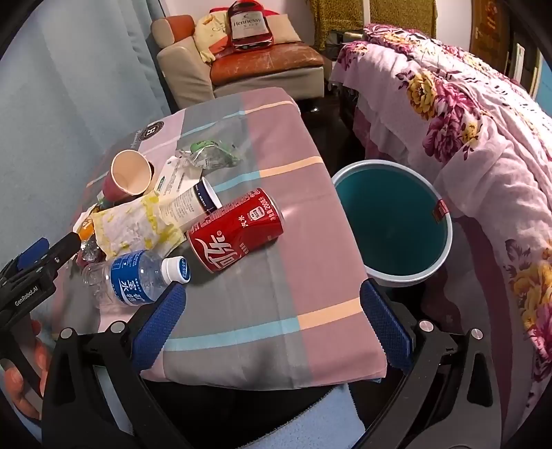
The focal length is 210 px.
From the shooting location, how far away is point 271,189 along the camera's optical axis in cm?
28.8

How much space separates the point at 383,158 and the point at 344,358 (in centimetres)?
58.7

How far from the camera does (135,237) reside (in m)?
0.229

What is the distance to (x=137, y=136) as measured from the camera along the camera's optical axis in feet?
1.601

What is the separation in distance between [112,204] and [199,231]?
256 millimetres

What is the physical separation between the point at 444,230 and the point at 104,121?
965mm

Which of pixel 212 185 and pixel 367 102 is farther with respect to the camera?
pixel 367 102

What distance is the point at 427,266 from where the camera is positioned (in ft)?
0.891

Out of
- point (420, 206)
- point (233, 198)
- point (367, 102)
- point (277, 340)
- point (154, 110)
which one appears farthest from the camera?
point (154, 110)

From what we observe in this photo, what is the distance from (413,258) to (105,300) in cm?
53.1

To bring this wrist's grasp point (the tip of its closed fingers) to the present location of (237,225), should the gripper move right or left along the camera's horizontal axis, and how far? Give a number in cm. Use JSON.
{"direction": "left", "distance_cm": 3.4}

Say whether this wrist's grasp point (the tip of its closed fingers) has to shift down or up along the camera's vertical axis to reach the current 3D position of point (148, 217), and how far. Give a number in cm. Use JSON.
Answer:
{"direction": "up", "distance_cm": 4.3}

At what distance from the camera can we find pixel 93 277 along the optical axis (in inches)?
7.62

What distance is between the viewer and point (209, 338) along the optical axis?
0.195 meters

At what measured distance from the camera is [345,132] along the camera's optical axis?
113.4 cm

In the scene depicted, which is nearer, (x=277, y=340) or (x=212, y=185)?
(x=277, y=340)

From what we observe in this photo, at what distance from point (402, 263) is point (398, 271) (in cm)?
2.0

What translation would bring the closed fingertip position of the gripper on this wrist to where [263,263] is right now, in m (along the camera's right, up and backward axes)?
(-0.011, -0.008, -0.104)

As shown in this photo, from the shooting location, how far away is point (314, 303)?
20.1 cm

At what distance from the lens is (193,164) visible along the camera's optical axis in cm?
30.6

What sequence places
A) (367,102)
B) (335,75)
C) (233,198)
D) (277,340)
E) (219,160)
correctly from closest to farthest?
(277,340) → (233,198) → (219,160) → (367,102) → (335,75)

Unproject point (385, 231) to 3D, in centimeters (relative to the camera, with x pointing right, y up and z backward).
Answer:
(26.4, -2.0, -44.8)

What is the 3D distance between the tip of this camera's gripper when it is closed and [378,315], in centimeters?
6.7

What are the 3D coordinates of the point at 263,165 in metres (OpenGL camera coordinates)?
(-0.014, 0.086, -0.315)

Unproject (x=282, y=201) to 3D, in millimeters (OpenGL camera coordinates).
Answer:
(13, 28, -274)

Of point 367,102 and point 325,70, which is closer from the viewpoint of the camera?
point 367,102

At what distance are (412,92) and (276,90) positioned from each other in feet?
1.122
